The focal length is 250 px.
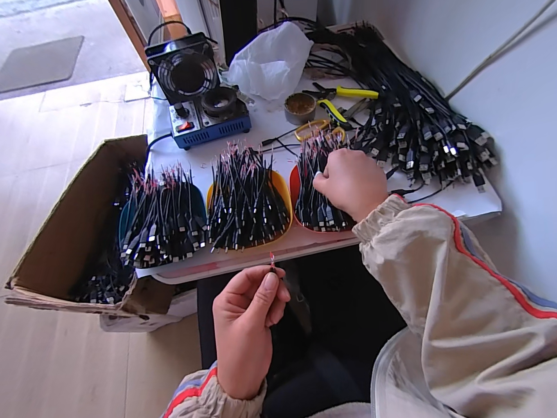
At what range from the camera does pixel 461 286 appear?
246mm

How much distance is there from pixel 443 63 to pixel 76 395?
1.28 m

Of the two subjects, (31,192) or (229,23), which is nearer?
(229,23)

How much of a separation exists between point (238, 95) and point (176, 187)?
222mm

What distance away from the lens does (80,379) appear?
31.15 inches

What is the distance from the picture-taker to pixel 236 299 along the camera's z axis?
0.28 meters

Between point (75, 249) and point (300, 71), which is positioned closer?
point (300, 71)

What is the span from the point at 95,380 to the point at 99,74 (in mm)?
1587

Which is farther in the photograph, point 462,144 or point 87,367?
point 87,367

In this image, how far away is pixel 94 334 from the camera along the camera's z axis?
848 millimetres

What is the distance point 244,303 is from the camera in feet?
0.95

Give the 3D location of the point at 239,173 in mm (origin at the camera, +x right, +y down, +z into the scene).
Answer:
(-63, -57, 413)

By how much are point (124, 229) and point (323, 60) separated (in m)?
0.53

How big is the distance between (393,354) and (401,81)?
0.49m

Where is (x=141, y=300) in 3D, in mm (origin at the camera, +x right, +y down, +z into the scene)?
(-279, 187, 520)

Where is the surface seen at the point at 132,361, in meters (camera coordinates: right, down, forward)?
(-0.460, 0.479, 0.801)

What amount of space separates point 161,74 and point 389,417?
61.8 centimetres

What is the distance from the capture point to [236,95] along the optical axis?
1.630 ft

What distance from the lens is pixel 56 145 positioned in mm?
1266

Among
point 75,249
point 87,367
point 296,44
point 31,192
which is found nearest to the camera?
point 296,44

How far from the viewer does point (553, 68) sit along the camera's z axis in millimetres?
328

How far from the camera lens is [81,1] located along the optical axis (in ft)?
6.39

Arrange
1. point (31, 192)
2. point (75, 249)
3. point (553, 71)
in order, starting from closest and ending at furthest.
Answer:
1. point (553, 71)
2. point (75, 249)
3. point (31, 192)
